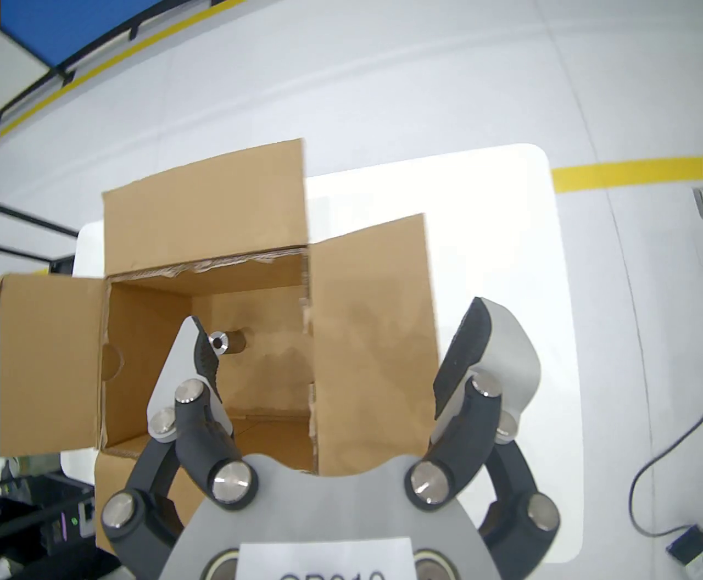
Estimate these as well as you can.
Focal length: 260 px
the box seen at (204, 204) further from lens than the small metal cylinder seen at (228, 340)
no

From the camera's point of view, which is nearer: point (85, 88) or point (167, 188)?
Point (167, 188), by the look of it.

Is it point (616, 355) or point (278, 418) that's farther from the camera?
Point (616, 355) is the farther one.

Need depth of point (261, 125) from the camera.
1345 millimeters, roughly.

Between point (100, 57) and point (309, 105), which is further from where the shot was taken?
That would be point (100, 57).

